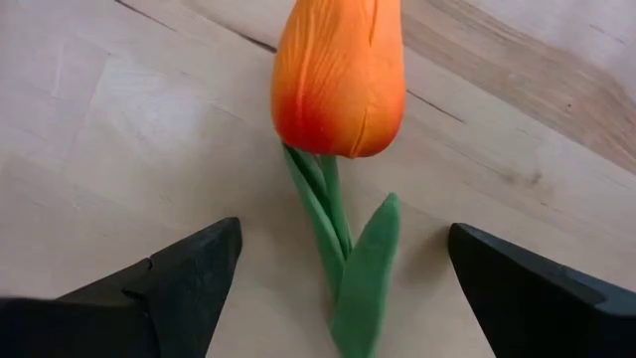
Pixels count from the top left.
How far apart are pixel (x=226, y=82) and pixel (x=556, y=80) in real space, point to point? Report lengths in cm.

about 9.9 centimeters

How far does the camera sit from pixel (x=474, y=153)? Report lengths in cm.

about 10.0 centimeters

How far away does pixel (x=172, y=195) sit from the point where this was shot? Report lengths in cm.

about 10.3 centimeters

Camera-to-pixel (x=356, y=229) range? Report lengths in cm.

about 10.7 centimeters

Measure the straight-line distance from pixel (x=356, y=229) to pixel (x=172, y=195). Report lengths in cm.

about 6.1 centimeters

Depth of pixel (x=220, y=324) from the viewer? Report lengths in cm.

about 11.1 centimeters

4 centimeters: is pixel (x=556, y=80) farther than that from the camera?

yep

